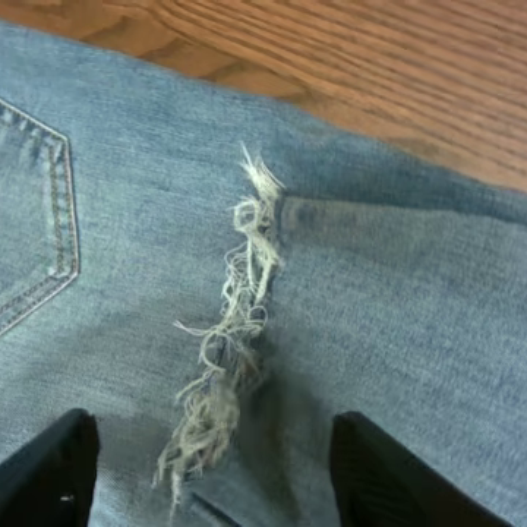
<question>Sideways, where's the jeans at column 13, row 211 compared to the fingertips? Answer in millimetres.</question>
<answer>86 millimetres to the left</answer>
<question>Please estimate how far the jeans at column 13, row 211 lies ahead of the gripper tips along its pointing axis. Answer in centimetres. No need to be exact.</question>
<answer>12 centimetres</answer>
